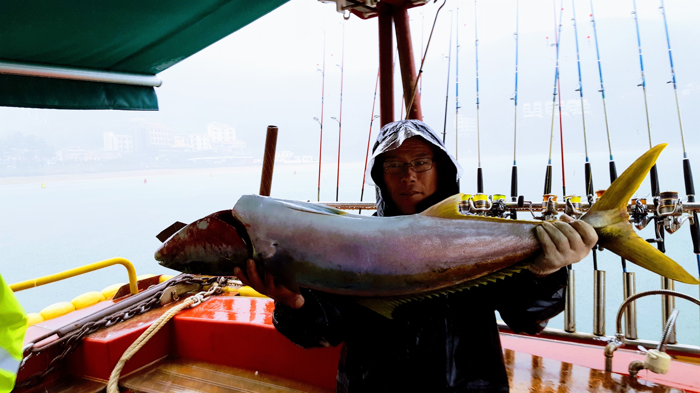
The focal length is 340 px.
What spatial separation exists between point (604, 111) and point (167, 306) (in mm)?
4949

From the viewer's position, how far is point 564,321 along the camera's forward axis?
2.44m

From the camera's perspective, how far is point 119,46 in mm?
2822

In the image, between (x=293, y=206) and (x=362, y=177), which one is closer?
(x=293, y=206)

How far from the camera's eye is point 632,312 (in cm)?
223

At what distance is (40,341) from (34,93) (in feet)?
6.29

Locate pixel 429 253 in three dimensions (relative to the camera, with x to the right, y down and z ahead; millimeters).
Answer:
(259, 186, 1098)

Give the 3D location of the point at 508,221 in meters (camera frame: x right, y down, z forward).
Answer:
(0.54, 0.09, 1.15)

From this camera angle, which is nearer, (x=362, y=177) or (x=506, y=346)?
(x=506, y=346)

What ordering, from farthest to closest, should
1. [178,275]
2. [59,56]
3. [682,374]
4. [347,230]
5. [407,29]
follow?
[407,29], [178,275], [59,56], [682,374], [347,230]

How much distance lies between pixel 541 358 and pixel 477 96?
144 inches

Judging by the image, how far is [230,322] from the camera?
2475 mm

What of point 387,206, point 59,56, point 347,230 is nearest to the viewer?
point 347,230

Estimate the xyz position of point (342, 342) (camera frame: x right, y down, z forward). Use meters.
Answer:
(-0.04, 0.78, 1.79)

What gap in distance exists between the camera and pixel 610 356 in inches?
80.5

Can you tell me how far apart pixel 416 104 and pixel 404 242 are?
4175 millimetres

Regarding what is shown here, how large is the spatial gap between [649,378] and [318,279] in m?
2.27

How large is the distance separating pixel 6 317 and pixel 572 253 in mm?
2300

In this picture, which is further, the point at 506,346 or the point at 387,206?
the point at 506,346

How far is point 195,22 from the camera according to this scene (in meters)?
2.82

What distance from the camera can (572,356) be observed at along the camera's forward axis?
7.72 feet

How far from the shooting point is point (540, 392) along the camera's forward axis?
1.90 metres

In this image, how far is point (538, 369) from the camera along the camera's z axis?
85.3 inches
